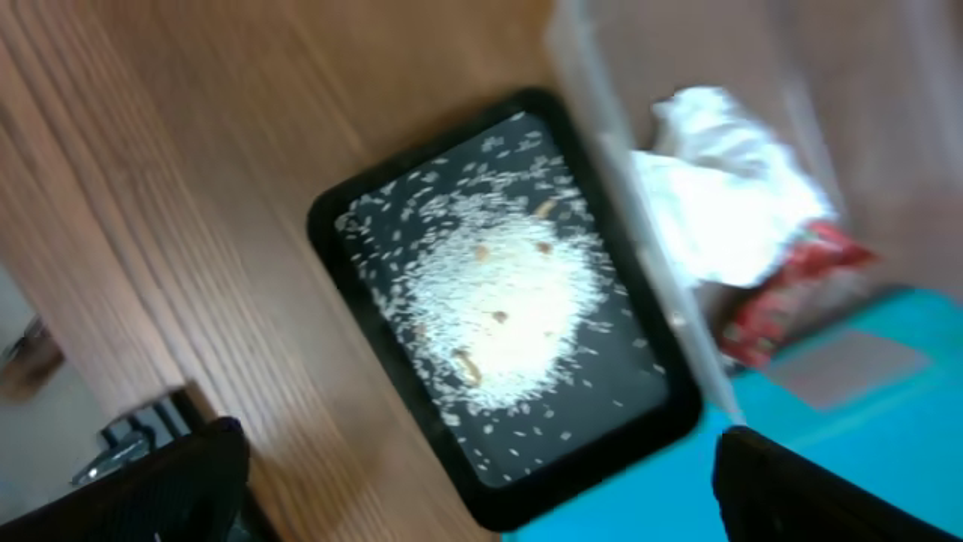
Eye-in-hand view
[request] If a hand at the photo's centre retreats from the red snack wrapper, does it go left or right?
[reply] Left.
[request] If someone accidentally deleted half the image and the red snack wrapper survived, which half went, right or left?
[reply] Left.
